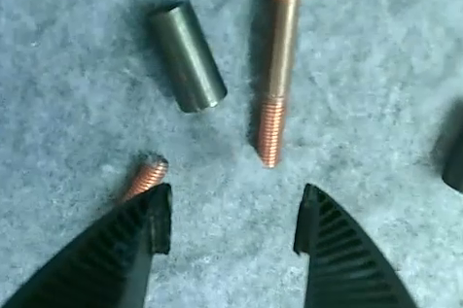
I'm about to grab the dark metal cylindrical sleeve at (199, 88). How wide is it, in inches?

0.6 in

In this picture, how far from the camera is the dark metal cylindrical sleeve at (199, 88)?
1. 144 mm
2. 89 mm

1

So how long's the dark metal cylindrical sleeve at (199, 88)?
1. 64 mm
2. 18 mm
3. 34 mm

3

